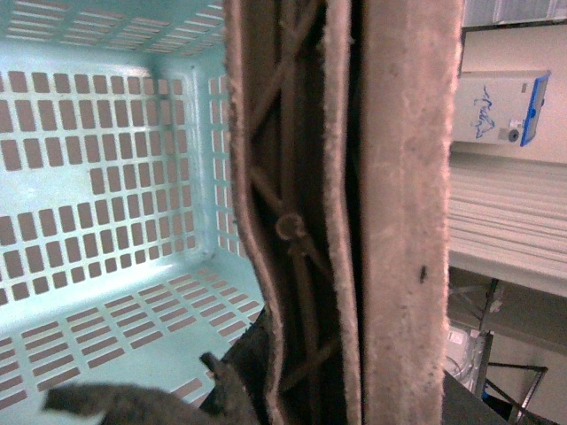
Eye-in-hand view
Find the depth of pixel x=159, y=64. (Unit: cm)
29.8cm
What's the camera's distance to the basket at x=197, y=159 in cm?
34.5cm
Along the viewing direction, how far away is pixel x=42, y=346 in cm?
26.9cm
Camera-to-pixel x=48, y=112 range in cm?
26.2cm
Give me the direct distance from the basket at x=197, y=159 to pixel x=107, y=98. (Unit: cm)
9.4cm
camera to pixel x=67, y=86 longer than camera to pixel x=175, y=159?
no
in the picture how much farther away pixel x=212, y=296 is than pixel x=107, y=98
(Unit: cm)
4.8cm
